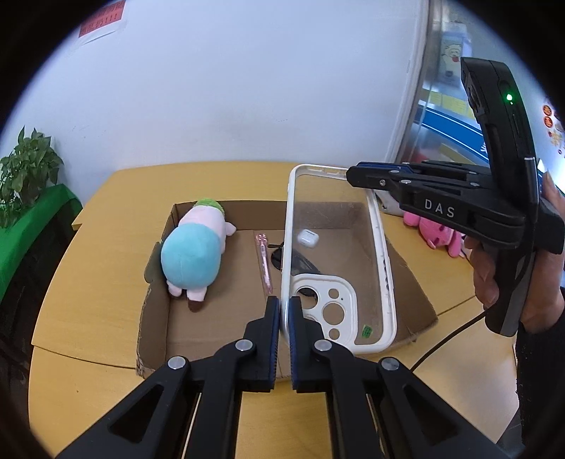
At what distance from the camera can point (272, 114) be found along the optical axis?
736mm

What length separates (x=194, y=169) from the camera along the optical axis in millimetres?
732

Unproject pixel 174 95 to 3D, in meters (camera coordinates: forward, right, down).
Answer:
(0.583, -0.402, -0.545)

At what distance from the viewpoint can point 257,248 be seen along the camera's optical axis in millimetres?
451

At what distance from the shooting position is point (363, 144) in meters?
0.90

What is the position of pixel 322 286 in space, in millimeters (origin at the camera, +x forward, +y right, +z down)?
(136, 25, 27)

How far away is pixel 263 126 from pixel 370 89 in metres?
0.50

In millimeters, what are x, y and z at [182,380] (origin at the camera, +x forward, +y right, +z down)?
(55, -33, 45)

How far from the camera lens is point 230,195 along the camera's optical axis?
61.6cm

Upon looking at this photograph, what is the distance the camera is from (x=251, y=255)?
435 mm

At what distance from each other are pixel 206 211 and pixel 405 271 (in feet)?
1.26

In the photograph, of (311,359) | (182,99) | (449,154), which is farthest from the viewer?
(449,154)

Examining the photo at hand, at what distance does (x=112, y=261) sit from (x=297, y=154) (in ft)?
2.60

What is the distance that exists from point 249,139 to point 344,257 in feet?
2.58

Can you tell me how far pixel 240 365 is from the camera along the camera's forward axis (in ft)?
0.23

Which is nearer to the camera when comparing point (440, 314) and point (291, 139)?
point (440, 314)

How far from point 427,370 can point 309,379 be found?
1.252ft

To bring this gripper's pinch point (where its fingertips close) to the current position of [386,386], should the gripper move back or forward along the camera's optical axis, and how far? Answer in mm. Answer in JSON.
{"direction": "back", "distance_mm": 78}

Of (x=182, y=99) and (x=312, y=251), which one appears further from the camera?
(x=182, y=99)

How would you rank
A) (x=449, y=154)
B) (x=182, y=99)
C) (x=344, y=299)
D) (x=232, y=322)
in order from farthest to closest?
1. (x=449, y=154)
2. (x=182, y=99)
3. (x=232, y=322)
4. (x=344, y=299)

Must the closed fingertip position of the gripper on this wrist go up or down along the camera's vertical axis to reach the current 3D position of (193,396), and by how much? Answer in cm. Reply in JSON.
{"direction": "down", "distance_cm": 2.0}

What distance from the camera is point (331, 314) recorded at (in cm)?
13.0

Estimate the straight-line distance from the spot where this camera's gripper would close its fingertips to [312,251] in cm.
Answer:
4.1

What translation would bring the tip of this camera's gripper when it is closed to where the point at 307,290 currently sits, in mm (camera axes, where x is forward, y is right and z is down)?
(6, 15, -5)

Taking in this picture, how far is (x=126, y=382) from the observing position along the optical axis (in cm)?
20.7

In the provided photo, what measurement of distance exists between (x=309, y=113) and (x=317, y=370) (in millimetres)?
903

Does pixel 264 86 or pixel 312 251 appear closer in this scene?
pixel 312 251
